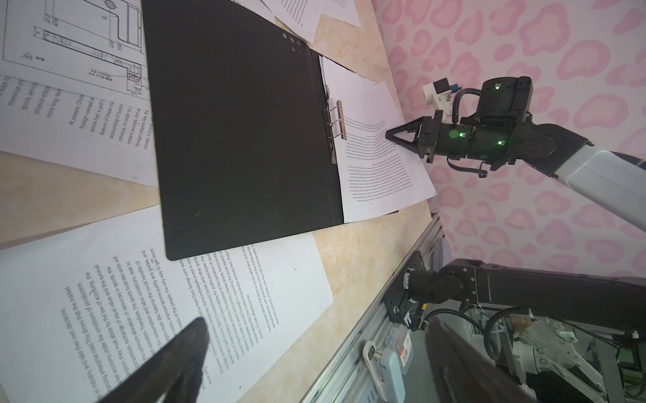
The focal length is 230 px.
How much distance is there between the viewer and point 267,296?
28.5 cm

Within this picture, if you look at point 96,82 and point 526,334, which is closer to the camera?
point 96,82

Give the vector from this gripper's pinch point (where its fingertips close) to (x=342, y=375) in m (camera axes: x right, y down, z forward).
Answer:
(0.042, 0.200, 0.252)

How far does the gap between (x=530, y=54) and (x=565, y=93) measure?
11.2 cm

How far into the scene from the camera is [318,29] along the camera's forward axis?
17.43 inches

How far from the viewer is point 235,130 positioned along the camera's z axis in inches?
11.23

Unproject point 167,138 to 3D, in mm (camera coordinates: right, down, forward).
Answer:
(-153, -61, 233)

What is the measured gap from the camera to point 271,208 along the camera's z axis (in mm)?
305

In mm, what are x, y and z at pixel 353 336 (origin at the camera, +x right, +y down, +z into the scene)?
(63, 211, 376)

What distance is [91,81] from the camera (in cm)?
20.1

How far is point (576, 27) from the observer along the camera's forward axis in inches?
18.15

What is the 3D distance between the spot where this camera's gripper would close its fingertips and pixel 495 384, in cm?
6.0

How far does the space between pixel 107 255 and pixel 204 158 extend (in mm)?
120

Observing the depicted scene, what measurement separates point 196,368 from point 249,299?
19.2 centimetres

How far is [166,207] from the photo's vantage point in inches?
8.79

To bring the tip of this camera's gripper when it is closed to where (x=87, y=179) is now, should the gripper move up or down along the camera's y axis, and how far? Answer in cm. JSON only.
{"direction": "up", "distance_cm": 6.8}

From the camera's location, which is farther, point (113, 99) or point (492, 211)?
point (492, 211)

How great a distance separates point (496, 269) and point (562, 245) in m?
0.37

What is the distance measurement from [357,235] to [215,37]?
0.36 meters

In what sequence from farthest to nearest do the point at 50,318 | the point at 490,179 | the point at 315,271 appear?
the point at 490,179
the point at 315,271
the point at 50,318

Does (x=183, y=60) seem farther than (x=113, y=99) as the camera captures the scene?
Yes

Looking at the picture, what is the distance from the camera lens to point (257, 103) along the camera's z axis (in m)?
0.32

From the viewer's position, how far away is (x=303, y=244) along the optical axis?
336mm

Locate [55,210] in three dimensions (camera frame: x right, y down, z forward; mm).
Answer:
(-202, 7, 175)

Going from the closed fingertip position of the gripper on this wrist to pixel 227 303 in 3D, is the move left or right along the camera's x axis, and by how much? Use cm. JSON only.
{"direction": "left", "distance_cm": 9.7}

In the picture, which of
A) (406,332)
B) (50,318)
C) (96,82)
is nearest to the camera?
(50,318)

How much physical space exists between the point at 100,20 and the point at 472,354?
1.159 ft
